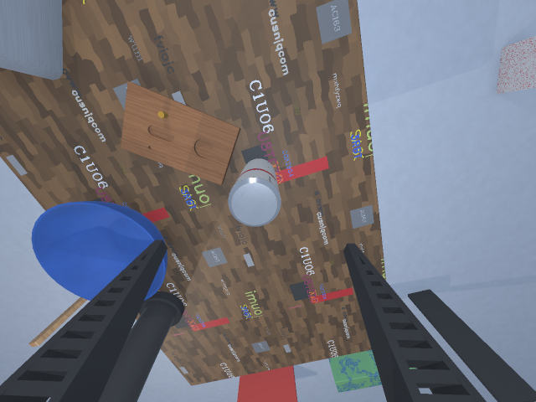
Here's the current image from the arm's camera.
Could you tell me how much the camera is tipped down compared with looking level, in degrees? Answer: 69
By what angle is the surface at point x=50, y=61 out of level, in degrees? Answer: 90
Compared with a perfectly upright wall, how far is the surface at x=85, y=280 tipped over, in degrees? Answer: 24
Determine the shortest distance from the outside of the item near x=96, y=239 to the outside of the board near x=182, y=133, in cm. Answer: 8
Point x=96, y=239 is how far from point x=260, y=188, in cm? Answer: 36
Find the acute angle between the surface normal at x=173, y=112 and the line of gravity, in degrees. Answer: 0
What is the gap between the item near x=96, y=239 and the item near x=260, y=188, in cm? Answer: 15
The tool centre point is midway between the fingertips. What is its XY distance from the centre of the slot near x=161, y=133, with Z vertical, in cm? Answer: 16
